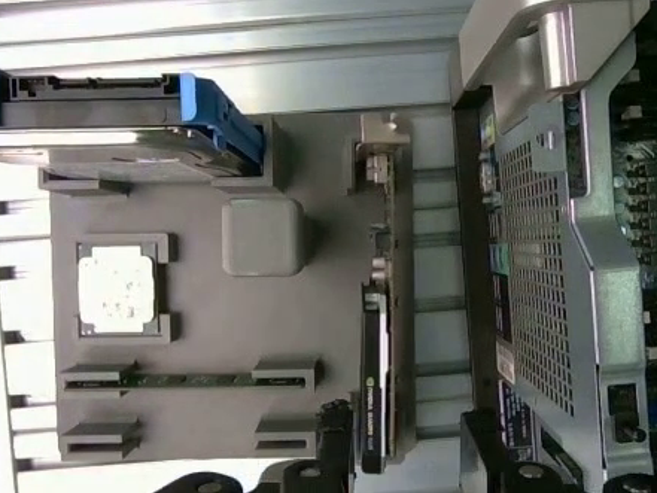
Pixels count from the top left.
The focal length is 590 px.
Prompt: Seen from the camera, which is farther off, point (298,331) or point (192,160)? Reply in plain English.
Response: It would be point (298,331).

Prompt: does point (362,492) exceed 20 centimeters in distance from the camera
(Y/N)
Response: Y

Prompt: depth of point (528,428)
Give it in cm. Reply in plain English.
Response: Roughly 33.6 centimeters.

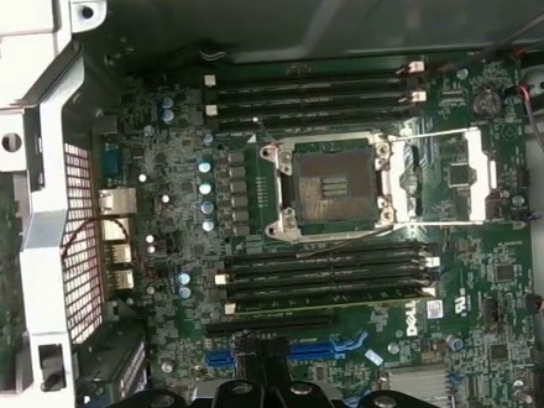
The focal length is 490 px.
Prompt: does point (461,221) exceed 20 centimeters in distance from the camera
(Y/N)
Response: Y

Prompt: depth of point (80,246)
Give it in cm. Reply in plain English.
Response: Roughly 27.3 centimeters.

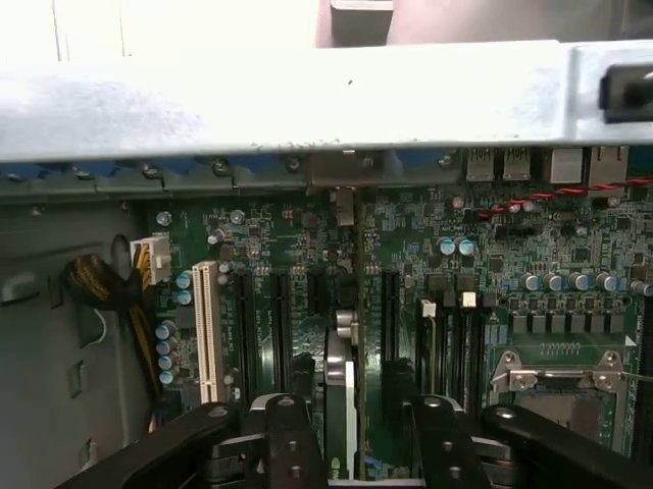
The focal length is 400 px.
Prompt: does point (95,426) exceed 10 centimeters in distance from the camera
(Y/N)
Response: Y

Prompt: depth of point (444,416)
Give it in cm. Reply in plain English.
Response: Roughly 9.8 centimeters.

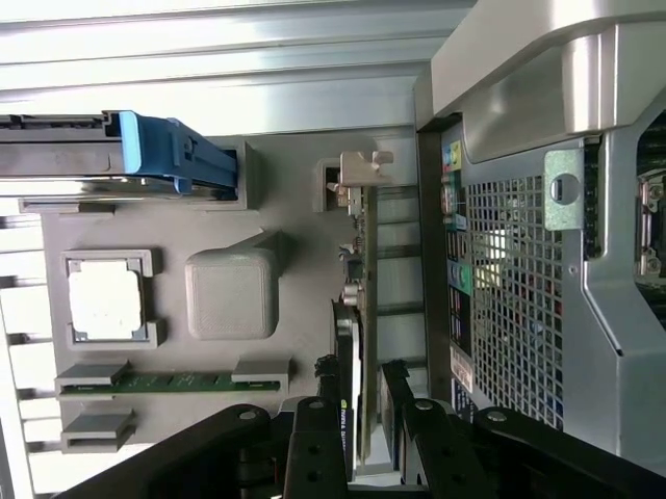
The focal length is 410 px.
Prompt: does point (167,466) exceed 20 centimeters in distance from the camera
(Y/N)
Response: N

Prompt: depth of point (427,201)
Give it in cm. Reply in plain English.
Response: Roughly 25.7 centimeters.

